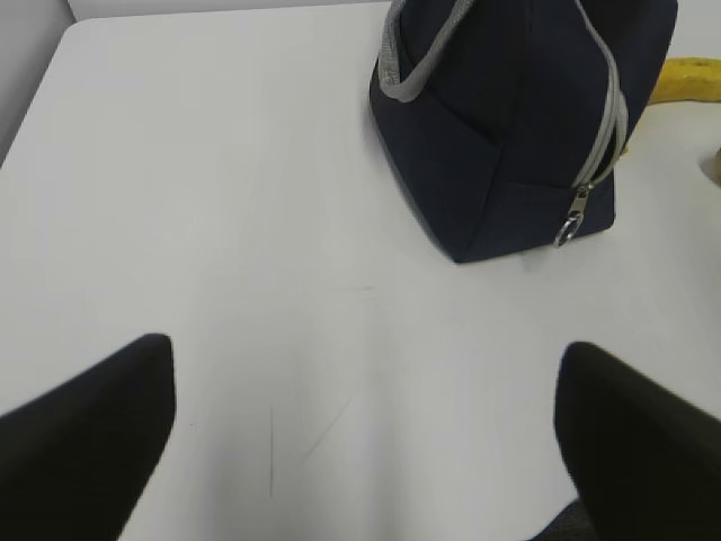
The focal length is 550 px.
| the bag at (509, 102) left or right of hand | Right. |
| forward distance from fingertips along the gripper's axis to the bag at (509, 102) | 24.6cm. |
